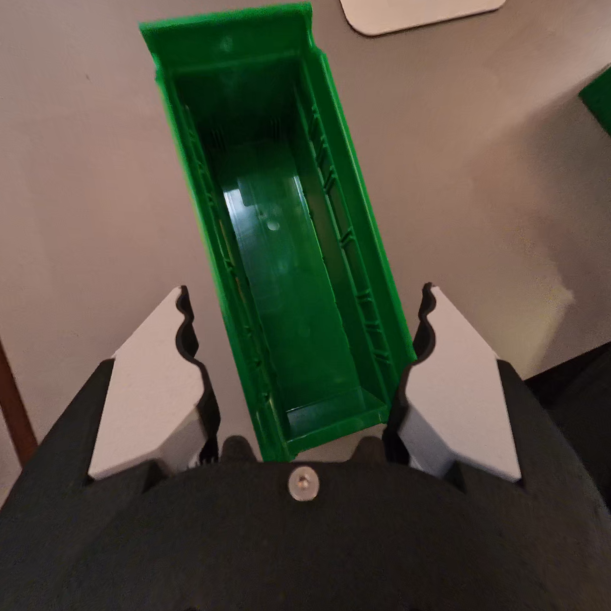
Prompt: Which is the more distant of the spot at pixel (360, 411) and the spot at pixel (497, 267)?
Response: Looks like the spot at pixel (497, 267).

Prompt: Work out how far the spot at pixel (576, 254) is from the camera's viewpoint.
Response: It's 33.1 cm away.

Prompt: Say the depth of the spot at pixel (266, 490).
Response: It's 4.8 cm away.

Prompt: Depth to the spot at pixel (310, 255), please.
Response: The spot at pixel (310, 255) sits about 26.2 cm away.

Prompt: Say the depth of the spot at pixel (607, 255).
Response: The spot at pixel (607, 255) sits about 33.7 cm away.

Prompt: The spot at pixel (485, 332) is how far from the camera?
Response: It's about 31.0 cm away.

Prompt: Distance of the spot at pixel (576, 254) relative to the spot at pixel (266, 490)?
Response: It's about 46.7 cm.

